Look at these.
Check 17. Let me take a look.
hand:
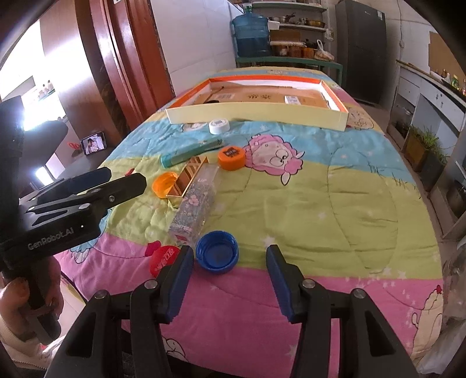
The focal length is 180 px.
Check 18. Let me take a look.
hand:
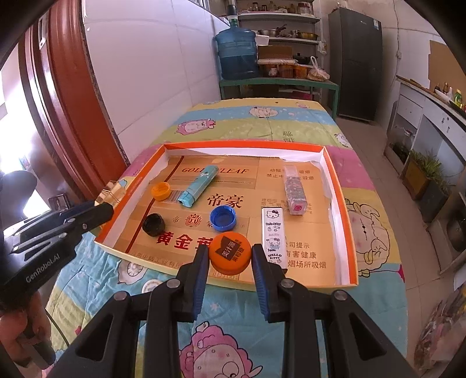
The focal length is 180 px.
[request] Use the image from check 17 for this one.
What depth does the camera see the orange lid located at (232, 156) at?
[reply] 0.183 meters
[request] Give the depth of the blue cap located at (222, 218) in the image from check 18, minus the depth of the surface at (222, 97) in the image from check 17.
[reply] -0.120 meters
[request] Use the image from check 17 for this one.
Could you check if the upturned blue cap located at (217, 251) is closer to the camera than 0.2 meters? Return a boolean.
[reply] true
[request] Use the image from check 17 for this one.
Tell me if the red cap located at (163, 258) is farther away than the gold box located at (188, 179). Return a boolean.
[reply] false
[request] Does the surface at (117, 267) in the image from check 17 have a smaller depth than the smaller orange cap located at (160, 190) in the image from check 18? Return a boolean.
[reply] true
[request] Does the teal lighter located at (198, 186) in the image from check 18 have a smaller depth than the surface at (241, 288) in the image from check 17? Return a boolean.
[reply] false
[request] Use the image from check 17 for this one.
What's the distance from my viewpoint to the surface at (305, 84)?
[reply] 0.345 meters
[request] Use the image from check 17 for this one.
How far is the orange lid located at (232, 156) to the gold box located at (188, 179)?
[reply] 0.052 meters
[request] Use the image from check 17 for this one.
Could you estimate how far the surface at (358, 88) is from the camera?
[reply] 1.472 meters
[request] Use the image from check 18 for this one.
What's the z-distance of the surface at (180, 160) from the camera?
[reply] 0.331 meters
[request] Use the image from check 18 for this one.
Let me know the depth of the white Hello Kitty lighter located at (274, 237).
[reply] 0.183 meters
